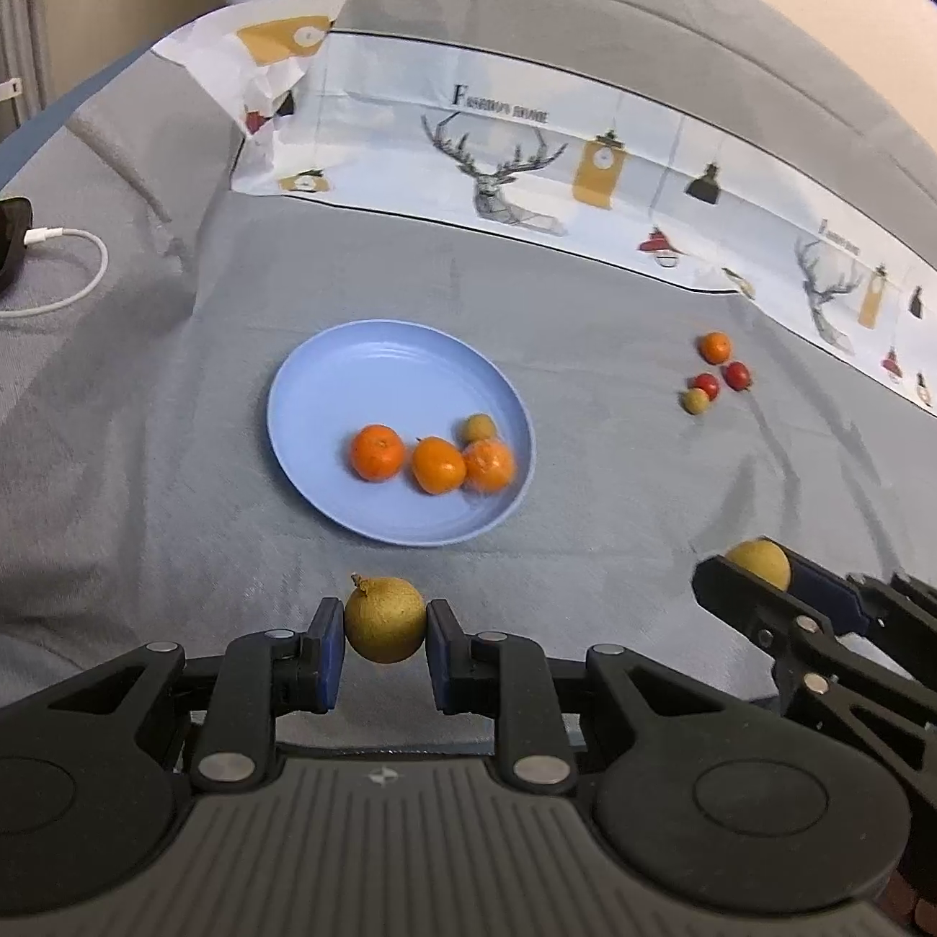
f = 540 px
Side to side, the width of the blue plate at [412, 378] is about 7.7 inches.
The nearer to the camera, of the blue plate at [412, 378] and the grey cloth at [68, 502], is the grey cloth.
